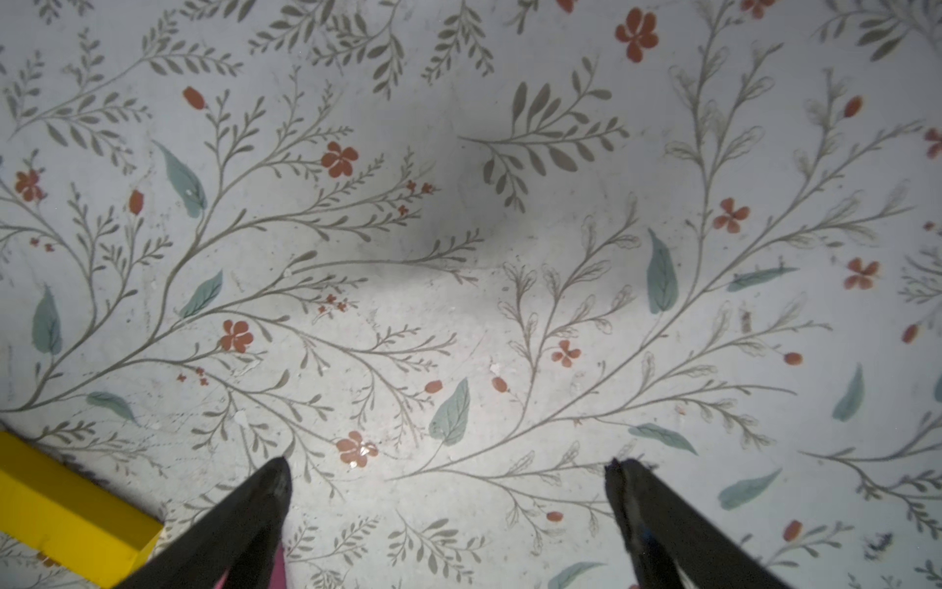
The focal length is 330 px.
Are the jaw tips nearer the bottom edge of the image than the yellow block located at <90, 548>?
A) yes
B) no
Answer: B) no
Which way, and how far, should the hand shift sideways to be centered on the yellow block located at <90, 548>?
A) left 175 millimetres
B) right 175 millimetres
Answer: A) left 175 millimetres
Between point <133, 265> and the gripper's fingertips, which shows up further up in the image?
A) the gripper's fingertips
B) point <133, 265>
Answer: B) point <133, 265>
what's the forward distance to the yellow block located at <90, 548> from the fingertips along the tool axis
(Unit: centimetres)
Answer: 2.4 centimetres
